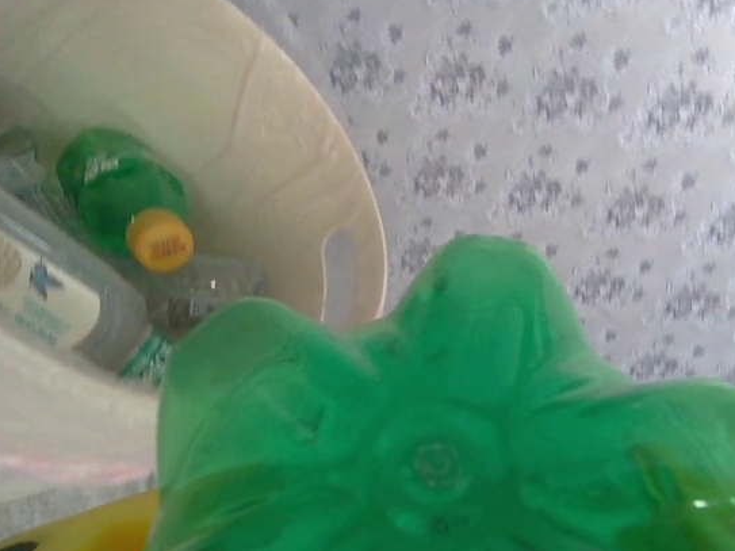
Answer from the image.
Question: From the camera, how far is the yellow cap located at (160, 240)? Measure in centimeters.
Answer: 28.9 centimeters

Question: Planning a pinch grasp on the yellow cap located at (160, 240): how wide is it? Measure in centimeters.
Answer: 3.6 centimeters

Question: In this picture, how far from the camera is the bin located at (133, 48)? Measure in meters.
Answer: 0.332 meters

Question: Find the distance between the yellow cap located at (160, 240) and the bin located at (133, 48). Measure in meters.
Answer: 0.138 meters

